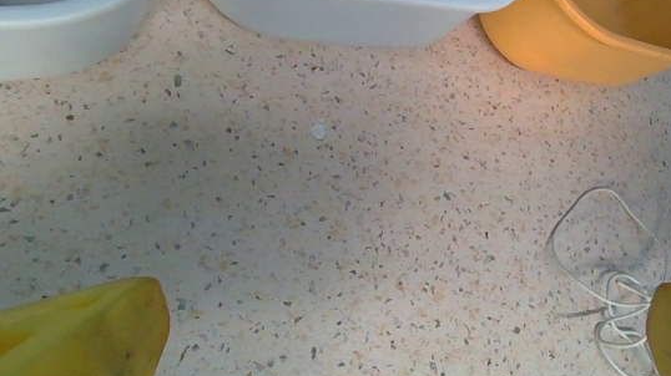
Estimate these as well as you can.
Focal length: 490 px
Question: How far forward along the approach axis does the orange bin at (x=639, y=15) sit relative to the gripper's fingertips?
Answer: 0.288 metres

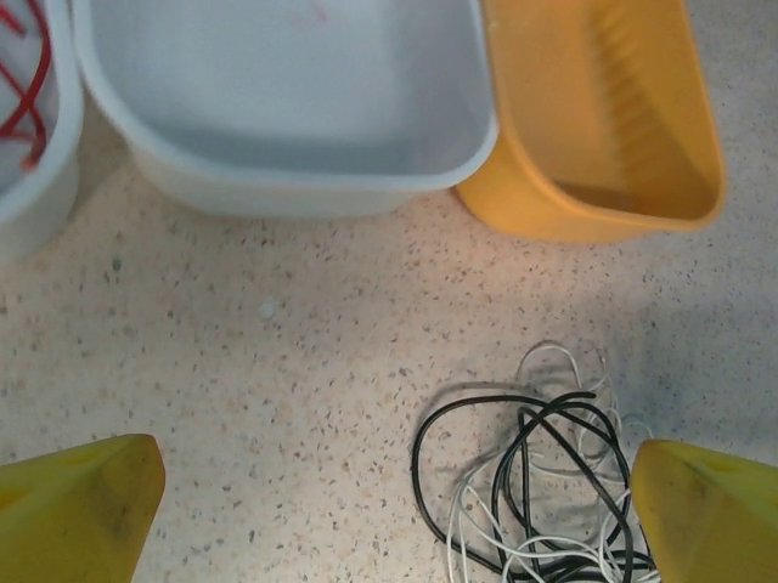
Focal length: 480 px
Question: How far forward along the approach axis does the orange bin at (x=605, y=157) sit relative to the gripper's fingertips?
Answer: 0.268 metres

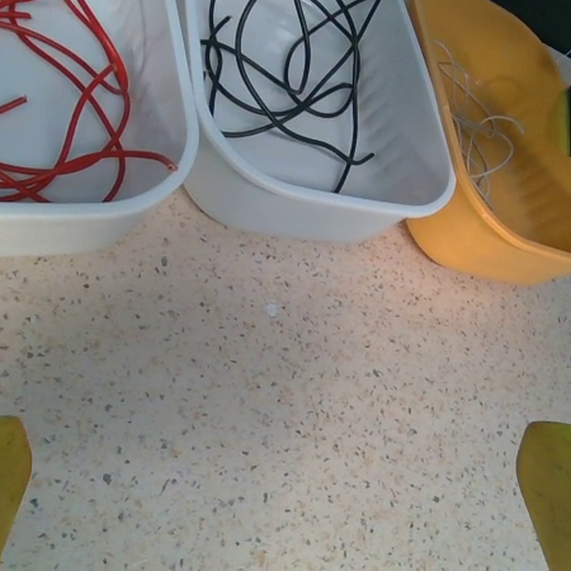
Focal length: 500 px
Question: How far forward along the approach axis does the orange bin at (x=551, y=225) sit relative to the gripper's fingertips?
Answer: 0.300 metres

